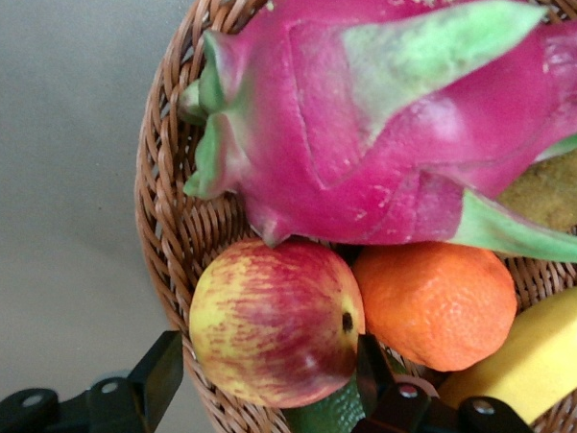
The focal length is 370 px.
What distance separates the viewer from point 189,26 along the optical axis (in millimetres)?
136

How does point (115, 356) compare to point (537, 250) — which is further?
point (115, 356)

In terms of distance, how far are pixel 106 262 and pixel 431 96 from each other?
0.199m

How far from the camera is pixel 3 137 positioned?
204 millimetres

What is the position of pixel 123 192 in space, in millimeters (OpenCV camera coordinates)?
(-94, -14, 212)

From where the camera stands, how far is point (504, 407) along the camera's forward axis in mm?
101

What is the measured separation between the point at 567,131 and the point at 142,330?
231mm

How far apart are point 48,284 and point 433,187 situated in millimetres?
222

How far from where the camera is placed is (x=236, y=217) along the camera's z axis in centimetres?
18.0

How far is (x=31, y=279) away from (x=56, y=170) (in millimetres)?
68

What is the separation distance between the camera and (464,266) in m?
0.147

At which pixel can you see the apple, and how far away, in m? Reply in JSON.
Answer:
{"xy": [275, 323], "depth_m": 0.129}

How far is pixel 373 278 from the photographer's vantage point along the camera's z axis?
161 millimetres

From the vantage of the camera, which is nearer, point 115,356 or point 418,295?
point 418,295

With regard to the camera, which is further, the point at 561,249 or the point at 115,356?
the point at 115,356

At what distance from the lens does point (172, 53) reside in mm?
138

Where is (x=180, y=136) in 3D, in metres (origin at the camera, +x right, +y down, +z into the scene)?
(-0.042, -0.031, 0.146)

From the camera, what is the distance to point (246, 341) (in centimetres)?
12.9
